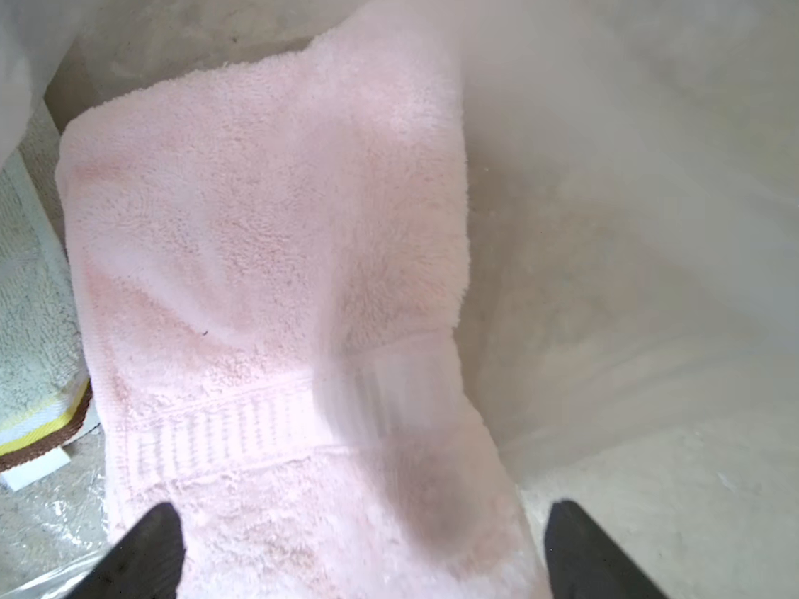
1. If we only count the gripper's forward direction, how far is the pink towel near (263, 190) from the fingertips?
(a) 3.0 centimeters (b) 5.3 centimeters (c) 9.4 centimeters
c
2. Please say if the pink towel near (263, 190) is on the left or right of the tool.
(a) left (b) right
a
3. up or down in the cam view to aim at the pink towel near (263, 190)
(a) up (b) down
a
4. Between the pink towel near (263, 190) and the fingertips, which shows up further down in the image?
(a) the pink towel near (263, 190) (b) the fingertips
b
